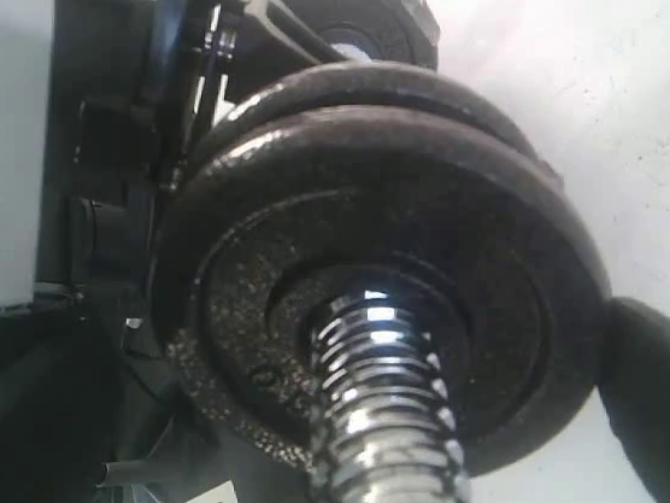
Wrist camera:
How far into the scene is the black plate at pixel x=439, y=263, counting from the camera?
9.1 cm
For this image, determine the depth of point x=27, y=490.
7.9 cm
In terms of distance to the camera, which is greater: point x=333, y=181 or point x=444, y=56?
point x=444, y=56
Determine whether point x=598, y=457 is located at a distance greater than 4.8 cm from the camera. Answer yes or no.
yes
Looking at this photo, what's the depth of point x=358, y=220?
8.9 cm
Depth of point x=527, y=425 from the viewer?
10.8 cm
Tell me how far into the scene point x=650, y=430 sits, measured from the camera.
8.7 cm
